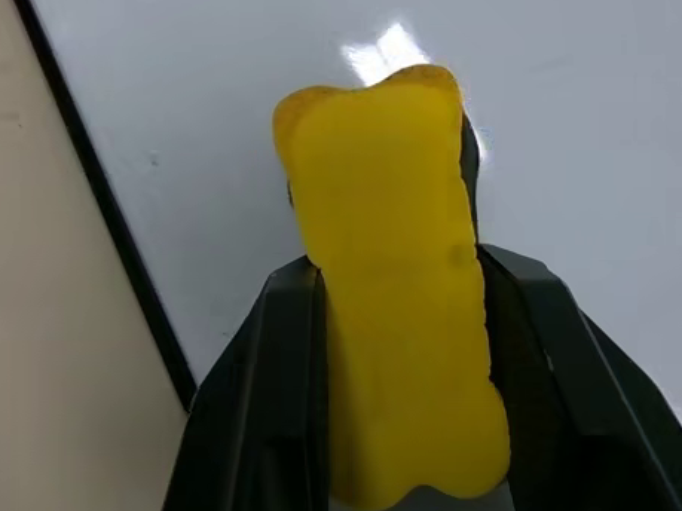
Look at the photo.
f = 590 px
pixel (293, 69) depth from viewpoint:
120 millimetres.
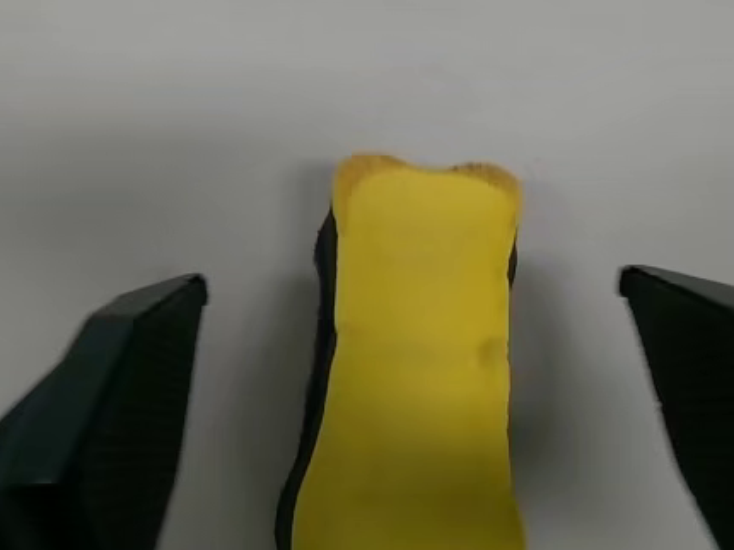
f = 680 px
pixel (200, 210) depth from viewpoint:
137 millimetres.
